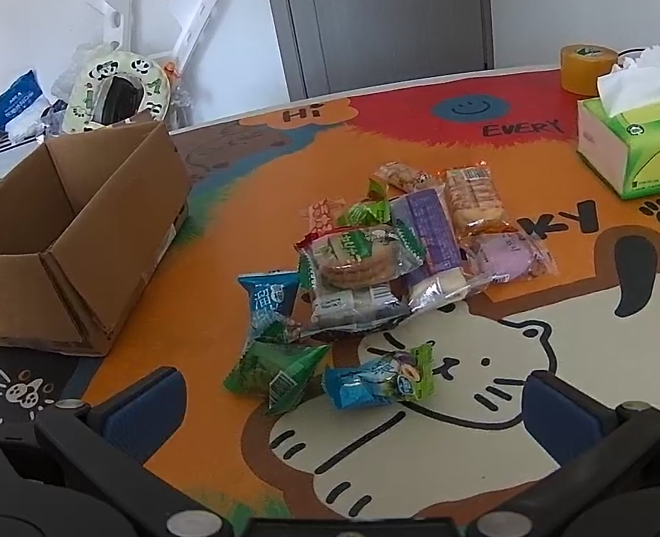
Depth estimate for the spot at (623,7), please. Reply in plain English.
From where the picture was taken, the spot at (623,7) is about 100 cm away.
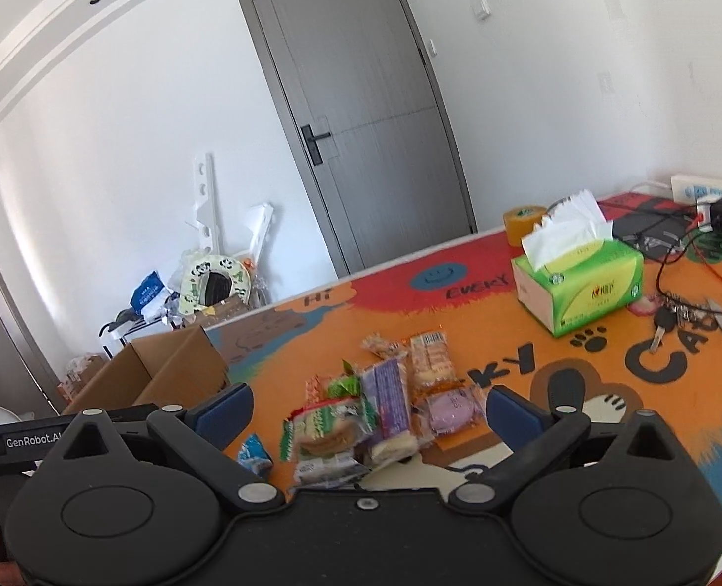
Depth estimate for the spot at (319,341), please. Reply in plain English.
From where the picture was taken, the spot at (319,341) is about 52 cm away.
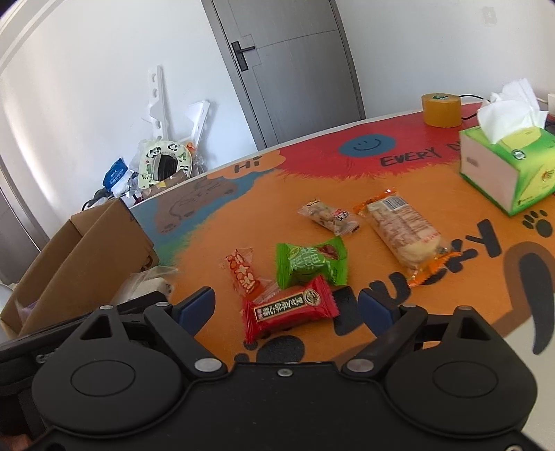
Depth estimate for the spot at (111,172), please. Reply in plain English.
From where the picture was taken, the spot at (111,172) is about 169 cm away.
